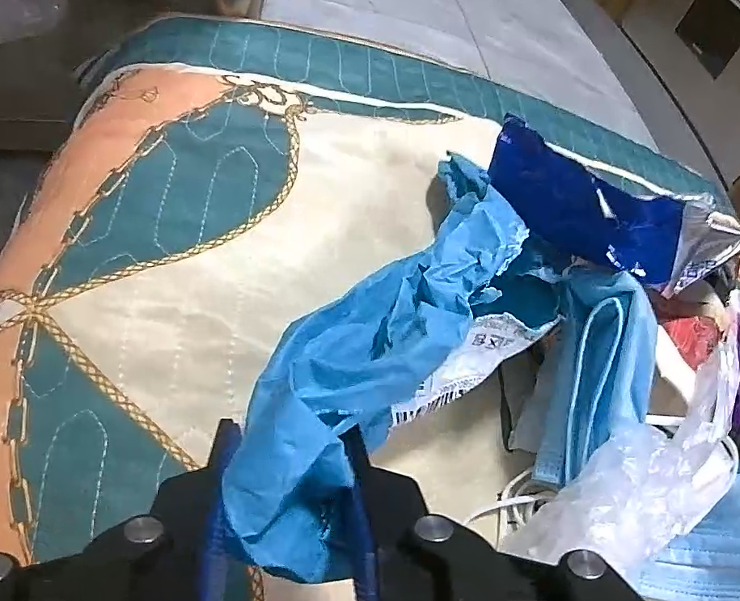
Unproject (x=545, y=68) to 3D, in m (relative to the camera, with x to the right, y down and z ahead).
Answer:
(0.385, -0.484, 0.927)

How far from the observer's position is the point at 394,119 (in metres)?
0.264

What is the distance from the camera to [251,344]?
6.80 inches

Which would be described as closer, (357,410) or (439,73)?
(357,410)

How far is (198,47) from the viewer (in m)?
0.252

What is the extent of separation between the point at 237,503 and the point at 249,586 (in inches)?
2.70

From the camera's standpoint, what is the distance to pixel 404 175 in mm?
244

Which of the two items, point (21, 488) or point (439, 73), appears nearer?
point (21, 488)

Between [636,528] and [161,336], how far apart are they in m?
0.168

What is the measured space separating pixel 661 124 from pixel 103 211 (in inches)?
44.08

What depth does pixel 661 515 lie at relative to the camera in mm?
124

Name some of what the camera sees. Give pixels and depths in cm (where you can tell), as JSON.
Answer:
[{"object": "dark blue foil wrapper", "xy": [581, 201], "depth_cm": 15.3}, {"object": "crumpled light-blue glove", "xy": [377, 338], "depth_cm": 12.7}, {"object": "clear plastic bag", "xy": [644, 484]}]

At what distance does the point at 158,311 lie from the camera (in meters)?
0.168

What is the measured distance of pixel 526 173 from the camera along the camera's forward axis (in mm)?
164

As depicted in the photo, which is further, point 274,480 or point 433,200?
point 433,200

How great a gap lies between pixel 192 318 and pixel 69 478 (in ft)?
0.235

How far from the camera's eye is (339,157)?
0.774ft

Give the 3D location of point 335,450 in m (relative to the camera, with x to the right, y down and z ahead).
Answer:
(-0.006, 0.030, 0.096)
